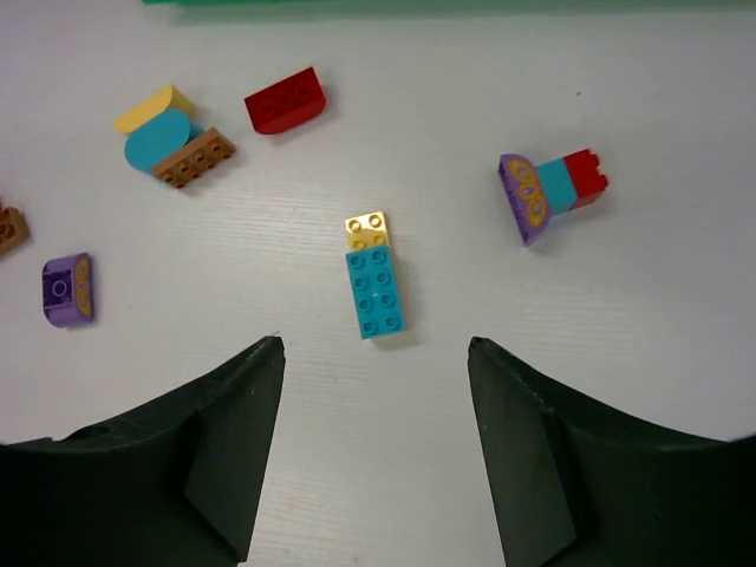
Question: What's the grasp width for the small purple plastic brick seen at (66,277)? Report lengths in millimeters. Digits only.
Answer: 39

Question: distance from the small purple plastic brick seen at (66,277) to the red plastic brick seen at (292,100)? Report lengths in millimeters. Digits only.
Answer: 243

